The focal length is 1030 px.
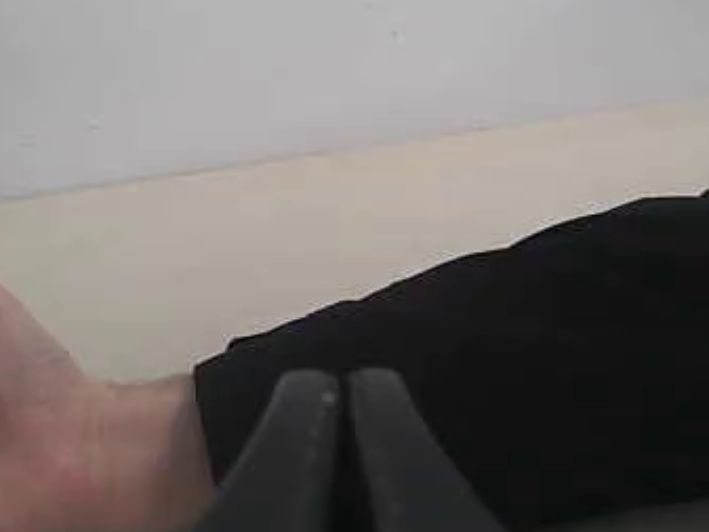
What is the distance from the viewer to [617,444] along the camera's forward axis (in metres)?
0.336

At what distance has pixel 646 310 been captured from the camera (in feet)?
1.107

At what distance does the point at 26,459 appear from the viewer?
349mm

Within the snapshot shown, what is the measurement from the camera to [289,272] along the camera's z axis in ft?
1.922

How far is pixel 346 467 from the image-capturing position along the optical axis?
103 millimetres

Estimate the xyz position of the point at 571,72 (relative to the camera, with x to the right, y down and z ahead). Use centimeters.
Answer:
(14.9, -13.3, 70.6)

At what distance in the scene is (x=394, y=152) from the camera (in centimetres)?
70.7

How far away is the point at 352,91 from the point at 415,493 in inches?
24.31

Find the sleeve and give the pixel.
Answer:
[676, 350]

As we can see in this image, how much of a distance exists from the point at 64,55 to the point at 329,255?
0.222 meters

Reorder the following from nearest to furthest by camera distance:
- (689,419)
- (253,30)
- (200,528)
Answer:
(200,528), (689,419), (253,30)

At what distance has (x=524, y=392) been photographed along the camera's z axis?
33.4 centimetres

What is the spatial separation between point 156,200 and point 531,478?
1.319ft

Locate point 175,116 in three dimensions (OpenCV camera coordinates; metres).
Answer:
(-0.120, -0.100, 0.687)

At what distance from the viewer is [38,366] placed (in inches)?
13.93

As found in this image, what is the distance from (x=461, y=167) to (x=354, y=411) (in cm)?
58.2

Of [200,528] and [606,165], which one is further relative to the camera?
[606,165]

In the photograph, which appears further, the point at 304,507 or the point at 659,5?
the point at 659,5
